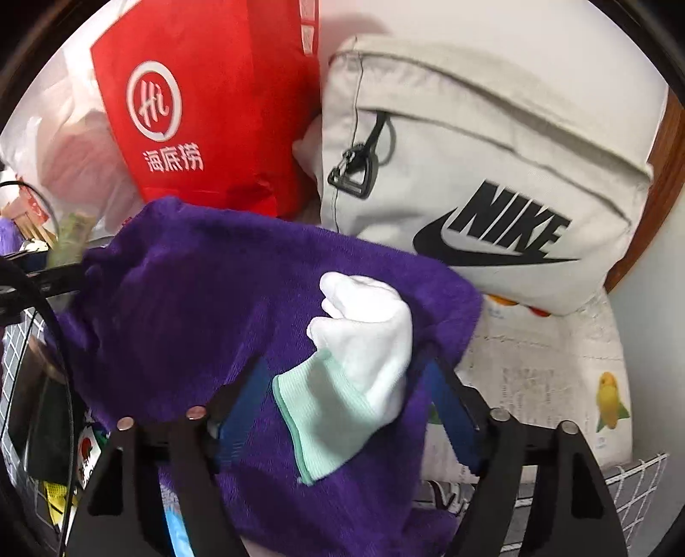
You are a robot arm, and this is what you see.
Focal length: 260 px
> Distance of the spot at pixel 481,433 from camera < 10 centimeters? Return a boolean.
True
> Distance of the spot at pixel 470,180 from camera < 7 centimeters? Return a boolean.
False
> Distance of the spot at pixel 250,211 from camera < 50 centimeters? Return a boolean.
True
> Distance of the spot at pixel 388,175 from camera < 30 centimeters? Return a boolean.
True
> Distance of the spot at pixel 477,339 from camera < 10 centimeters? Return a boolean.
False
